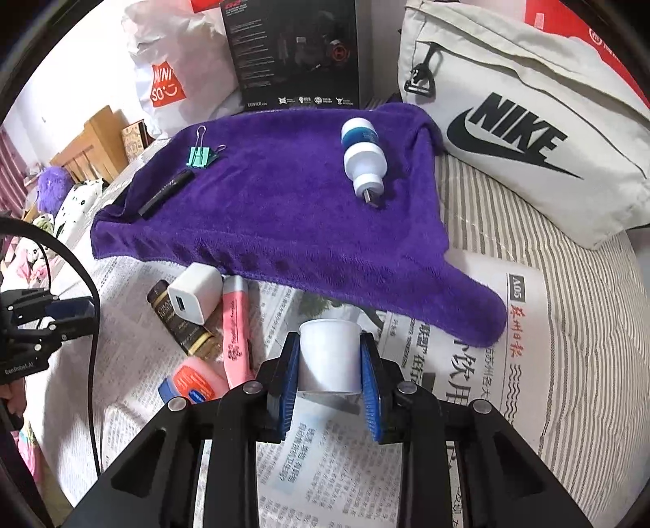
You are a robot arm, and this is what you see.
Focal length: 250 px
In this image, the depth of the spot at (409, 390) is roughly 7.5 cm.
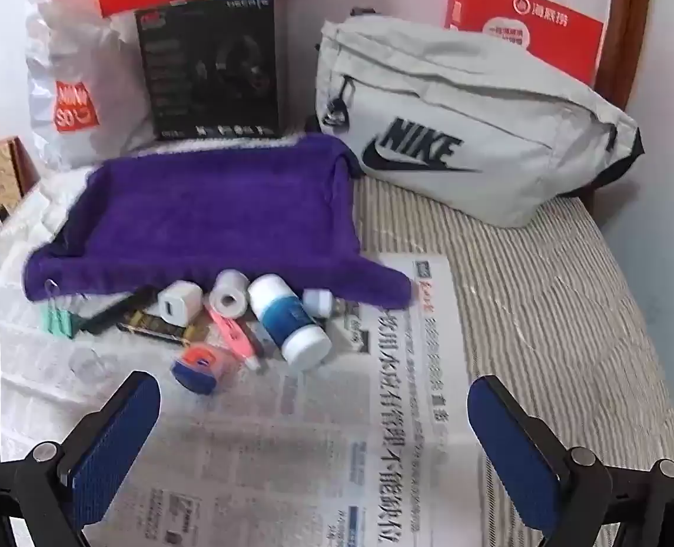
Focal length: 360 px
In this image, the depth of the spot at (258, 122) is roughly 50.7 cm.
